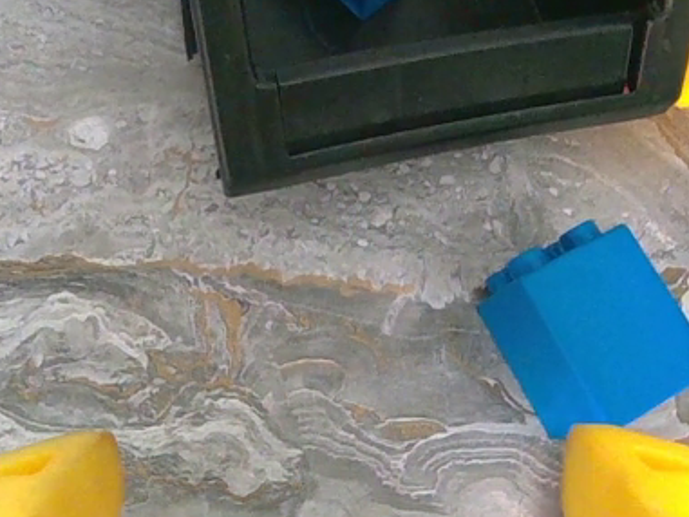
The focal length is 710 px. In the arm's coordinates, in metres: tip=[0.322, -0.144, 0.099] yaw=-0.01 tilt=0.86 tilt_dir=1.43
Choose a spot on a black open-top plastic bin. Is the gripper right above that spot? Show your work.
Black open-top plastic bin: at (458, 91)
Spot straight below the gripper: (287, 485)
Gap right in the picture ≈ 0.036 m
Gap up in the picture ≈ 0.086 m
Picture right, in the arm's axes = (cos(yaw), sin(yaw)) = (cos(-0.01), sin(-0.01)) = (1.000, -0.010)
Picture up, in the arm's axes = (-sin(yaw), cos(yaw)) = (0.010, 1.000)
Move = gap right × picture right + gap up × picture up = 0.036 × (1.000, -0.010) + 0.086 × (0.010, 1.000) = (0.037, 0.086) m
New position = tip + move = (0.322, -0.144) + (0.037, 0.086) = (0.359, -0.058) m
Distance to move = √(0.037² + 0.086²) = 0.094 m
Lined up (within 0.02 m)? 0.094 ≥ 0.02, so no
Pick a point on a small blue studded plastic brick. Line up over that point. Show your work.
Small blue studded plastic brick: at (592, 331)
Spot straight below the gripper: (287, 485)
Gap right in the picture ≈ 0.066 m
Gap up in the picture ≈ 0.032 m
Picture right, in the arm's axes = (cos(yaw), sin(yaw)) = (cos(-0.01), sin(-0.01)) = (1.000, -0.010)
Picture up, in the arm's axes = (-sin(yaw), cos(yaw)) = (0.010, 1.000)
Move = gap right × picture right + gap up × picture up = 0.066 × (1.000, -0.010) + 0.032 × (0.010, 1.000) = (0.066, 0.031) m
New position = tip + move = (0.322, -0.144) + (0.066, 0.031) = (0.388, -0.113) m
Distance to move = √(0.066² + 0.031²) = 0.073 m
Lined up before the move (within 0.02 m)? 0.073 ≥ 0.02, so no
